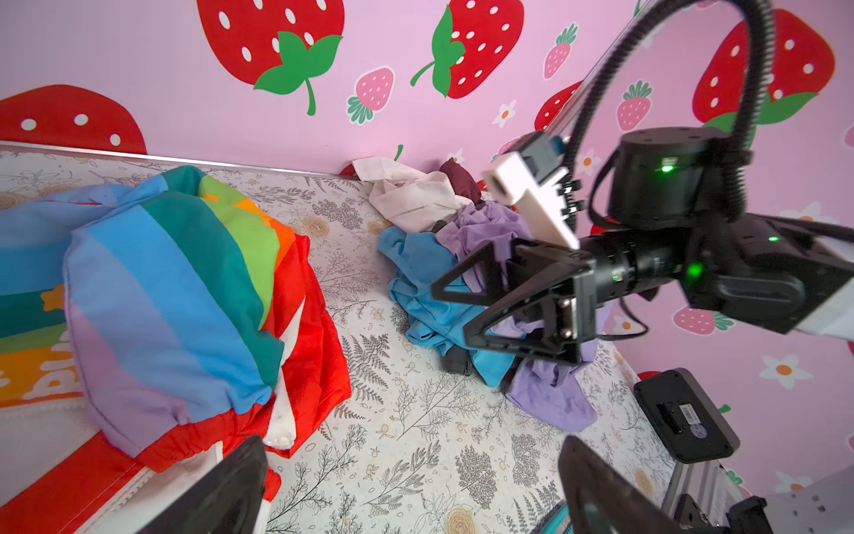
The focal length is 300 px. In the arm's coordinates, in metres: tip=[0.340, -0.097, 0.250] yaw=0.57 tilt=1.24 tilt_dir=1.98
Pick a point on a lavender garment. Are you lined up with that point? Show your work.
Lavender garment: at (487, 228)
Where the gripper would land if lowered straight down: (291, 527)
Error right in the picture: about 0.172 m
Error up in the picture: about 0.315 m
Picture right, in the arm's axes = (cos(yaw), sin(yaw)) = (cos(0.57), sin(0.57)) = (0.842, 0.540)
Picture up, in the arm's axes = (-sin(yaw), cos(yaw)) = (-0.540, 0.842)
Move = error right * picture right + error up * picture up = 0.172 * (0.842, 0.540) + 0.315 * (-0.540, 0.842) = (-0.025, 0.358) m
Goal = tip + move = (0.340, -0.097) + (-0.025, 0.358) = (0.315, 0.261) m
Distance to move = sqrt((-0.025)^2 + 0.358^2) = 0.359 m
Lined up (within 0.02 m)? 0.359 >= 0.02, so no
